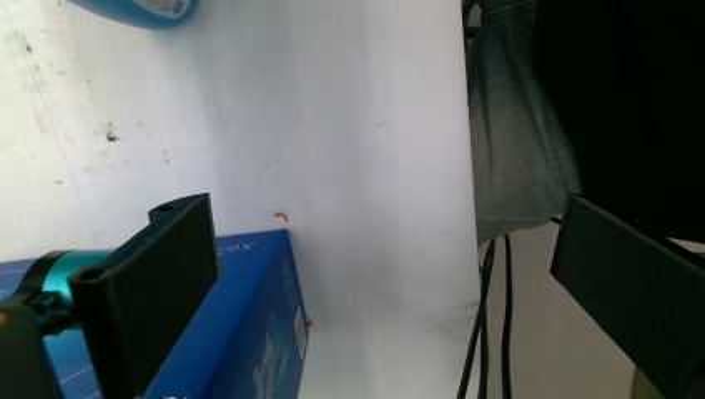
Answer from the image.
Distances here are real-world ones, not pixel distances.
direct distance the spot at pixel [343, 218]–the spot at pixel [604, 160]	25.6cm
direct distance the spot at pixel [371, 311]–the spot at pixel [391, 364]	5.6cm
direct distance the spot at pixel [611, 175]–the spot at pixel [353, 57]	27.3cm
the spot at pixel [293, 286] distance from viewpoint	27.0cm
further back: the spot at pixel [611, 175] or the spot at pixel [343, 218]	the spot at pixel [611, 175]
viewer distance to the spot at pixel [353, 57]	24.4cm
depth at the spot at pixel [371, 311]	29.7cm
